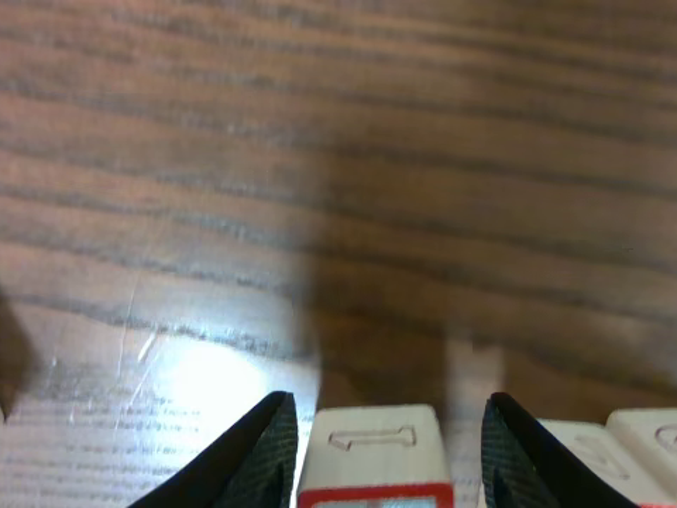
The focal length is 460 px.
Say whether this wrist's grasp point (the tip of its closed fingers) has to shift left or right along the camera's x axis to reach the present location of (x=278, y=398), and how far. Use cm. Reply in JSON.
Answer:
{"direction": "left", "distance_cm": 2.0}

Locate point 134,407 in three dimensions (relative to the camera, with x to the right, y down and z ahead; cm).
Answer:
(-4.9, 3.7, 11.7)

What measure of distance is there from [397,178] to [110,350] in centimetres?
7.9

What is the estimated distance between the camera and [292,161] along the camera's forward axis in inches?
4.16

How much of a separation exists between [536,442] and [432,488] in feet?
0.08

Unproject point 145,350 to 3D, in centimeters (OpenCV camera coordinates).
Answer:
(-4.6, 2.3, 11.4)

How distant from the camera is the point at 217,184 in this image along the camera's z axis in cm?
10.7

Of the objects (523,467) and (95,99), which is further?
(95,99)

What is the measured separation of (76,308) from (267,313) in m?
0.04

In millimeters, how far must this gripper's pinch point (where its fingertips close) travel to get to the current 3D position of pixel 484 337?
33

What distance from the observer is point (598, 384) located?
0.359ft

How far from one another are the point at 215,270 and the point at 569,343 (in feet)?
0.29

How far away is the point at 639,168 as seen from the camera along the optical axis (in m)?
0.10

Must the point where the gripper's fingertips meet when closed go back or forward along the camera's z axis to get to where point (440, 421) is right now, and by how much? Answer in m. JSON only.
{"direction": "forward", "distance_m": 0.018}

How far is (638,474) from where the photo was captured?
89 mm

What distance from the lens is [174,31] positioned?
0.10m

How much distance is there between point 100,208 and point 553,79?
0.11 metres

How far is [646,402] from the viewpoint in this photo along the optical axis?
0.358 feet

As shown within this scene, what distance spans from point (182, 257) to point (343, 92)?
0.173 ft

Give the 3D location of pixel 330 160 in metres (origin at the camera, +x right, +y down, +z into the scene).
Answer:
(-0.002, -0.021, 0.105)

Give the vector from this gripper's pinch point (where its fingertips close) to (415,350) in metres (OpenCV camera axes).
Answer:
(0.010, -0.010, 0.016)

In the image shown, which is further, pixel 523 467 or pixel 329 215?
pixel 329 215

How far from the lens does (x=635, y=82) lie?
9.8cm

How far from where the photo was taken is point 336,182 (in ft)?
0.35
